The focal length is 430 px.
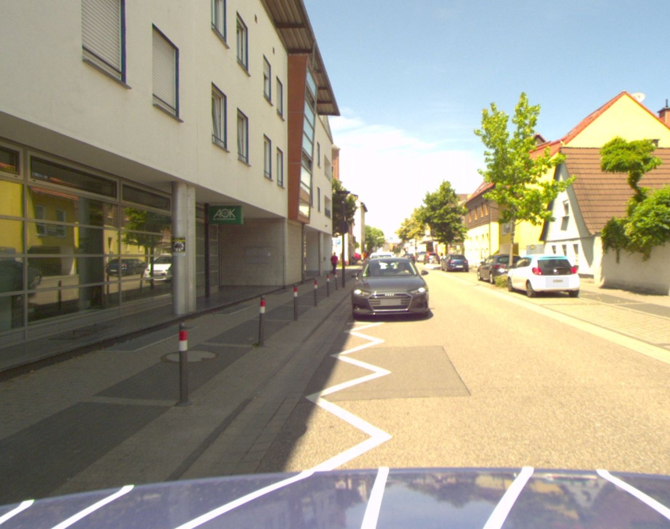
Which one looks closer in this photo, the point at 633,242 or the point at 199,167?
the point at 199,167

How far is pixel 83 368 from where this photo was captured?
6.45 metres

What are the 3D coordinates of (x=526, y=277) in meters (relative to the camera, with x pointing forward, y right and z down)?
(13.84, 6.60, 0.43)

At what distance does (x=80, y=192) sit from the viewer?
9.58 meters

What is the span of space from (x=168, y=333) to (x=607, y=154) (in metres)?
14.5

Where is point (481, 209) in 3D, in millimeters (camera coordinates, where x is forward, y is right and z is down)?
(39086, 14131, -5262)

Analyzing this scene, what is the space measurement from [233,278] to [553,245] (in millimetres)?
16841

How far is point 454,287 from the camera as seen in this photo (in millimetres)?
19623

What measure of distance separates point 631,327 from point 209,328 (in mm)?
9215

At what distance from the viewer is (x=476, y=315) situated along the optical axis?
11.1 meters

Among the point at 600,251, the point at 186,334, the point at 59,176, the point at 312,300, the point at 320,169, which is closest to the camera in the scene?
the point at 59,176

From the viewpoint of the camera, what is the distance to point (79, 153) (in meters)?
6.31

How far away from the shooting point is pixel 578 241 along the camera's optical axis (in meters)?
19.2

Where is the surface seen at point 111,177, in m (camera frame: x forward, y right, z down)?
(8.34, -4.00, -1.59)

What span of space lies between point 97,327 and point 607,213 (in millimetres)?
19678

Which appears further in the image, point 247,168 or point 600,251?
point 600,251

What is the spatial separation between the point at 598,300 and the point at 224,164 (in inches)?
489

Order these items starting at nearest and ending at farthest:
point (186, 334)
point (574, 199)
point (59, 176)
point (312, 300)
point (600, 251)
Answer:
point (59, 176), point (186, 334), point (312, 300), point (600, 251), point (574, 199)

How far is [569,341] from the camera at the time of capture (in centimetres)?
761

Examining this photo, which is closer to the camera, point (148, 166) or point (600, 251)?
point (148, 166)

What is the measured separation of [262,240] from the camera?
59.4 ft

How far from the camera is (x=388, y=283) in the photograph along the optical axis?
1042 cm

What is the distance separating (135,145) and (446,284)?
17.1 meters
